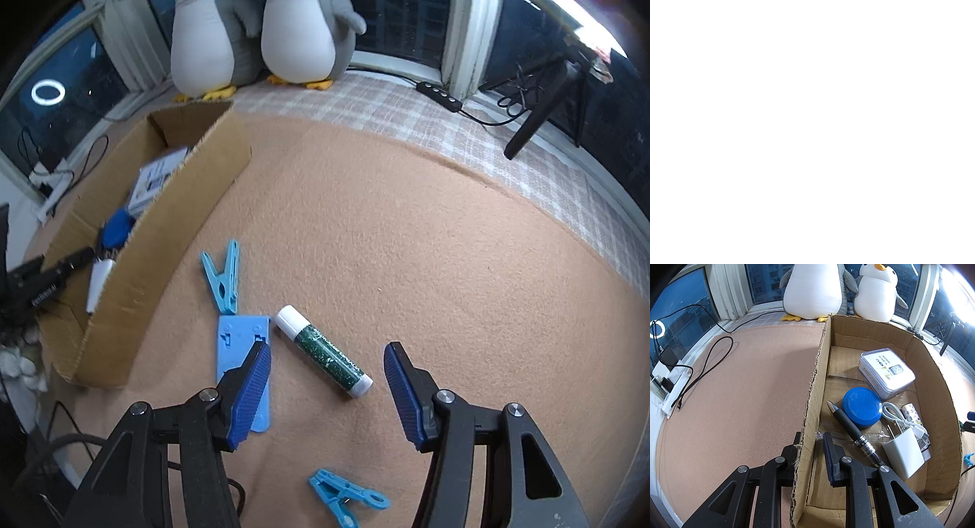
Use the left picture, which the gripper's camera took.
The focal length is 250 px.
What would you say the width of the green glue stick located at (325, 351) is (m)?
Answer: 0.015 meters wide.
Give an estimate of the overall length of the green glue stick located at (325, 351). In m, please.
Answer: Maybe 0.071 meters.
What's the distance from my viewpoint to the green glue stick located at (325, 351) (m)?
Answer: Estimated at 0.141 meters.
Checking: how far is the box located at (162, 247) from my camera right now (m)?
Answer: Its depth is about 0.155 meters.
